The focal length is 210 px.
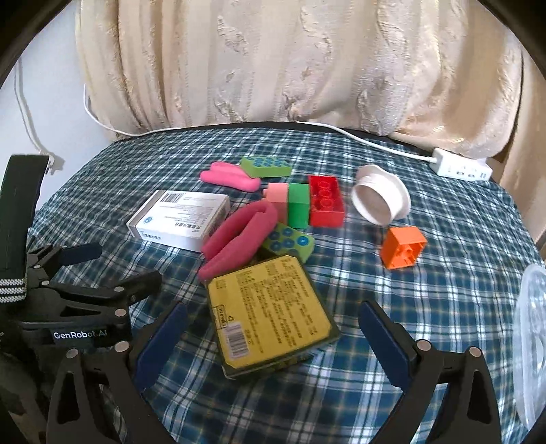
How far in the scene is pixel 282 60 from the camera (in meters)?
0.305

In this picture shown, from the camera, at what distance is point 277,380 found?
0.111 metres

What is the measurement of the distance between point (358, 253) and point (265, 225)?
88 millimetres

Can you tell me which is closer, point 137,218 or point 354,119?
point 137,218

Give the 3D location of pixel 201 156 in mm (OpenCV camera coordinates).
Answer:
(-127, -146, 331)

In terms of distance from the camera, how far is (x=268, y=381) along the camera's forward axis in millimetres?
111

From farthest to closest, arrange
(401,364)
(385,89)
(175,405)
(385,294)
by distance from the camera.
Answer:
(385,89) > (385,294) > (175,405) > (401,364)

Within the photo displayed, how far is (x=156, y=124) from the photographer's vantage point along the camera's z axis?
1.570 ft

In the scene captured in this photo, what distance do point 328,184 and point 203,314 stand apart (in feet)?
0.572

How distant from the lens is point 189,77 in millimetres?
352

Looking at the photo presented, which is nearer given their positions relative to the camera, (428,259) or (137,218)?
(428,259)

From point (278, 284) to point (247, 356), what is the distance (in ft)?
0.151

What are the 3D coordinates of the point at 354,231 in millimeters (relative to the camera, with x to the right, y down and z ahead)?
(77, -8, 194)

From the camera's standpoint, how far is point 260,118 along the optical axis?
42.9 cm

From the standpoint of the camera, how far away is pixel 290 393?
0.344 feet

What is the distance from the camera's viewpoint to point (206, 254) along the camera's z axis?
0.166 m

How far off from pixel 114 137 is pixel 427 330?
0.872 metres

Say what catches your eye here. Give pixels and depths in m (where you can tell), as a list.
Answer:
- orange block (403, 248): 0.145 m
- yellow label (270, 314): 0.111 m
- bent pink foam roller (239, 239): 0.142 m
- clear plastic lid (532, 345)
- white ring-shaped lid (381, 200)
- white medicine box (179, 219): 0.186 m
